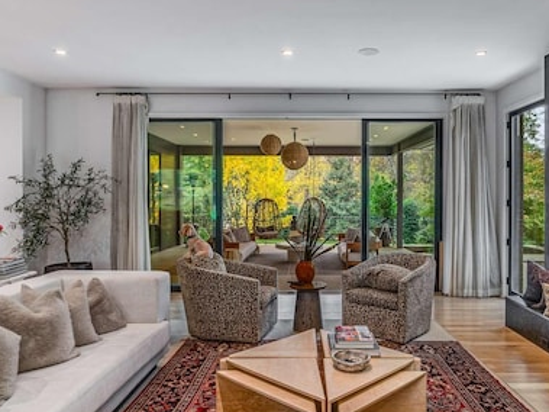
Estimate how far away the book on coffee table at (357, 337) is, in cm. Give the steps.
Edges: (332, 339), (375, 339)
Physical span: about 27.3 cm
Span in the image = 375 - 332 = 43 px
Focal length: about 470 px
Depth = focal length * physical span / span in the image = 470 * 27.3 / 43 = 298.4 cm
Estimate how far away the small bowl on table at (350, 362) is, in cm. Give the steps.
Edges: (331, 359), (370, 361)
Physical span: about 21.7 cm
Span in the image = sqrt((370 - 331)^2 + (361 - 359)^2) = 39 px
Depth = focal length * physical span / span in the image = 470 * 21.7 / 39 = 261.5 cm
